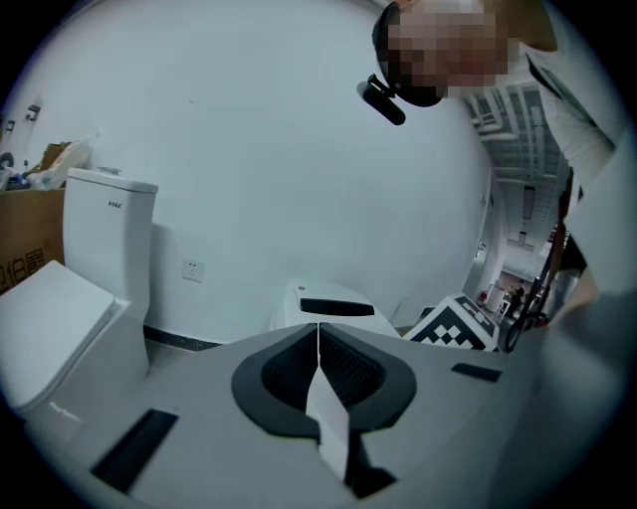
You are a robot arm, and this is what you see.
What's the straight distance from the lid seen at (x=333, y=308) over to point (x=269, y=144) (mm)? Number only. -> 599
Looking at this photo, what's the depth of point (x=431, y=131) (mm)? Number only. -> 681
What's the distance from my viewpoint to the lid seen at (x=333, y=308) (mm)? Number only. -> 446
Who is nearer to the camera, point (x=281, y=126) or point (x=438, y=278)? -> point (x=281, y=126)
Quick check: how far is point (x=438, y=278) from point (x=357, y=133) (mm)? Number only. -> 1285
